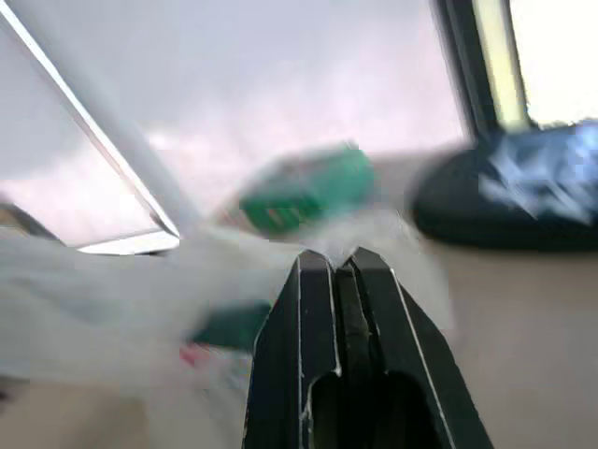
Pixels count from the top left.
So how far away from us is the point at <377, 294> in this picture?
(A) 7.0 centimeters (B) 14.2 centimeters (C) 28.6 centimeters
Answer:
(A)
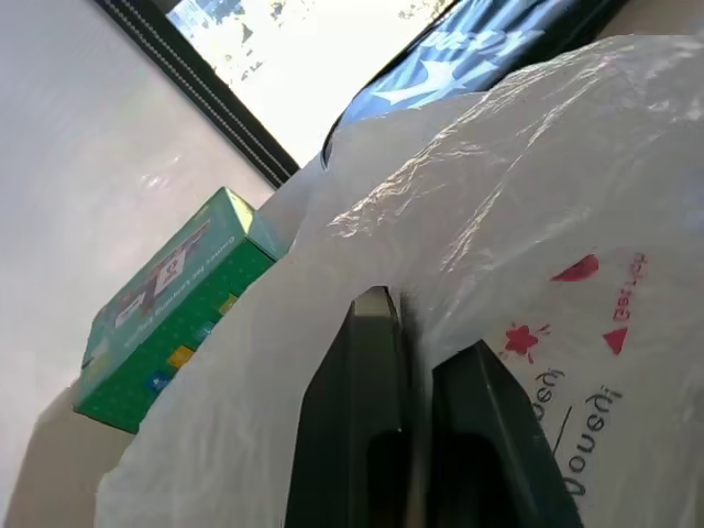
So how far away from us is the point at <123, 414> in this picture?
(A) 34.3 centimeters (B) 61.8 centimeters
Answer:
(A)
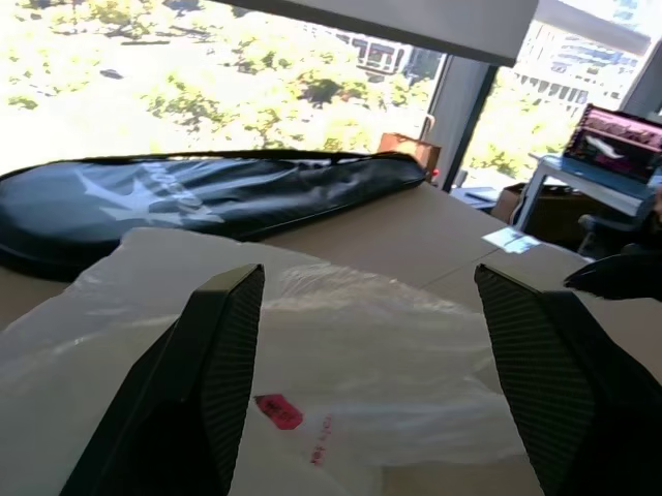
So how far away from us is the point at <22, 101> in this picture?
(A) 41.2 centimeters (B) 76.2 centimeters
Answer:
(B)
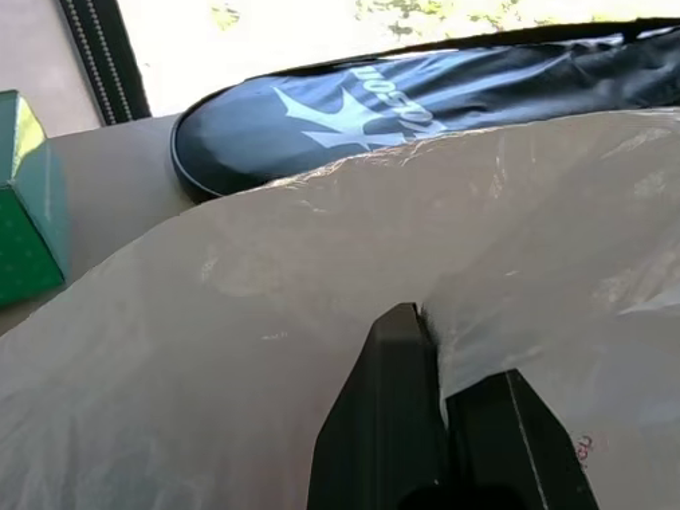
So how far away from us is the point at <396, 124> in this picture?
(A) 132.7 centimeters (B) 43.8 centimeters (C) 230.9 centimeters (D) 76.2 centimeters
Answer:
(B)
